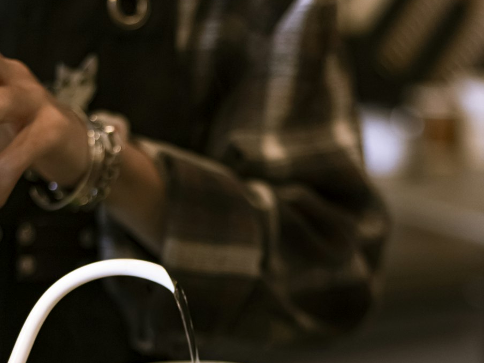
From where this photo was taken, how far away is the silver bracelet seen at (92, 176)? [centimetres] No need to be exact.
Roughly 92 cm.
